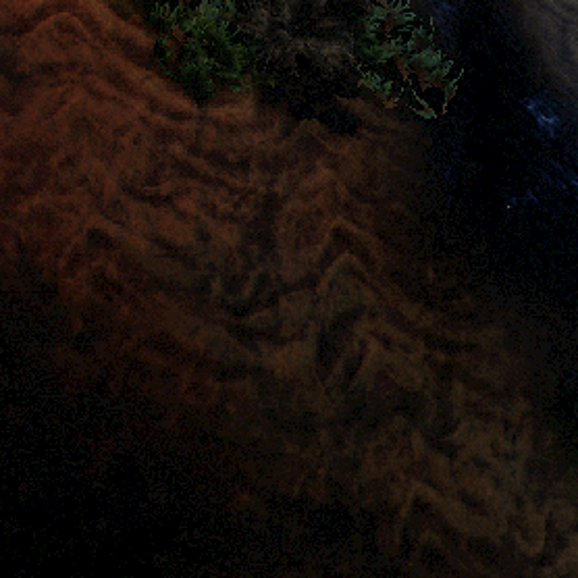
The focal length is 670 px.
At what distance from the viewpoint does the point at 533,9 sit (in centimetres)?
601

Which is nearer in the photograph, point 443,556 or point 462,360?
point 443,556

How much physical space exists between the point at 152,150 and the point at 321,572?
82.3 inches

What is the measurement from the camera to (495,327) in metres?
4.22

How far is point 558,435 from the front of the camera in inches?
164

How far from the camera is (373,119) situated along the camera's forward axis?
4271 millimetres

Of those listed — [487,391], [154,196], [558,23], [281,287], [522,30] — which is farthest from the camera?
[558,23]

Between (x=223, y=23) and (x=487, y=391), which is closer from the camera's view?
(x=223, y=23)

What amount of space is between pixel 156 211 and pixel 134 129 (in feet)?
1.50

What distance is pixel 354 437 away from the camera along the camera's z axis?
3358 mm

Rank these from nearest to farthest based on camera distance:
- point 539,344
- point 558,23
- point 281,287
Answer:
1. point 281,287
2. point 539,344
3. point 558,23

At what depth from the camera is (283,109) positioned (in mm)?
3901

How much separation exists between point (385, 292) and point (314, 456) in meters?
1.04

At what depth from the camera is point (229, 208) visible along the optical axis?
344 cm

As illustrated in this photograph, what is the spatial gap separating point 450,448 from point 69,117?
2555 millimetres

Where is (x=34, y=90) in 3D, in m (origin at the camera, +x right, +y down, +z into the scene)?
(-1.25, -0.98, 3.02)

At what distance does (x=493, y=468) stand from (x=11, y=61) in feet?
10.6

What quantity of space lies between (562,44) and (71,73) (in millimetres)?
4632

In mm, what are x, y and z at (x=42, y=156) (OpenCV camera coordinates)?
(-1158, -623, 2931)

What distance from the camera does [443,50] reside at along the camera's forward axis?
4930mm

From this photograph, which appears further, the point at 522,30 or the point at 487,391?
the point at 522,30

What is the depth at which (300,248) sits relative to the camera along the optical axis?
3601 mm

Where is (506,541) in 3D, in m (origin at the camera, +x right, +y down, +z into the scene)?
(1.04, 1.22, 3.68)
